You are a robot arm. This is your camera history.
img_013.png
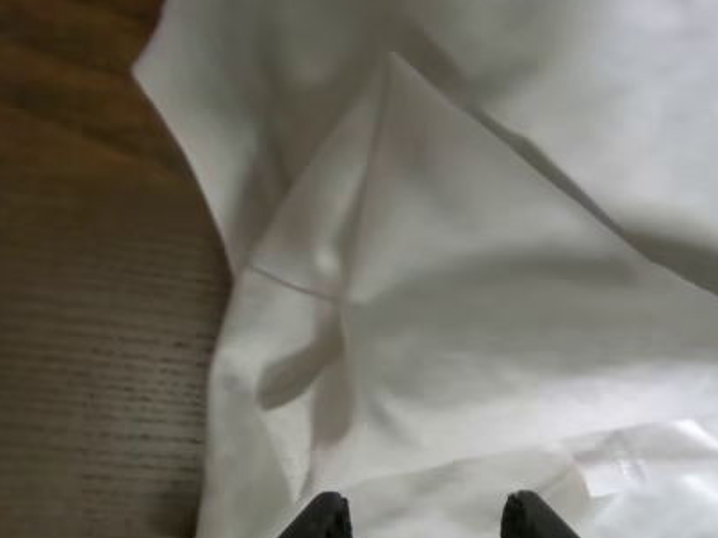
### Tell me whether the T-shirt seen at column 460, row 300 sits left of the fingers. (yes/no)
No.

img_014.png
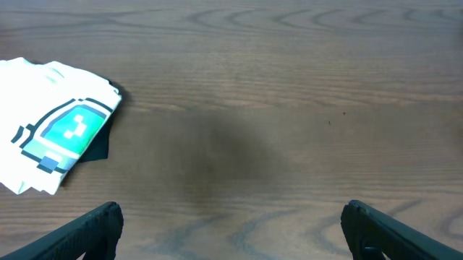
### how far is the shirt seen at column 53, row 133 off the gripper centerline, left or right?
The side-to-side move that centers the gripper on the shirt seen at column 53, row 133 is 0.239 m left.

